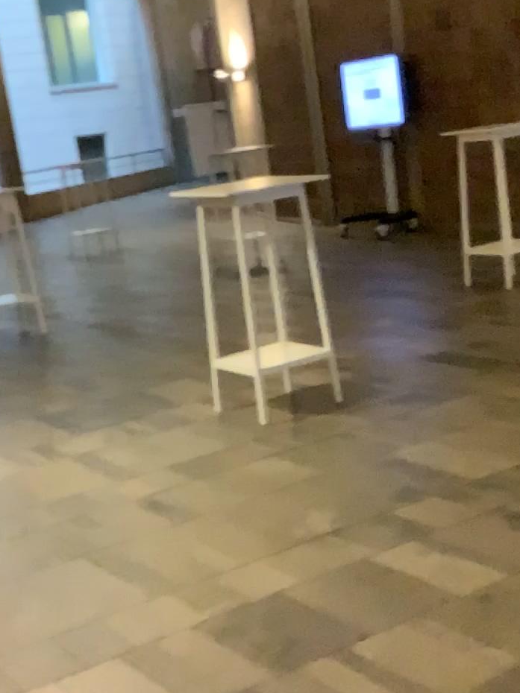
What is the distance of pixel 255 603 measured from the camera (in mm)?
3809

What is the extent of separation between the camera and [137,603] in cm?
396

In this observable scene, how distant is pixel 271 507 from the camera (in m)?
4.70

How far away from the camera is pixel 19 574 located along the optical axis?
435 centimetres

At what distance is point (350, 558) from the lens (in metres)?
4.07
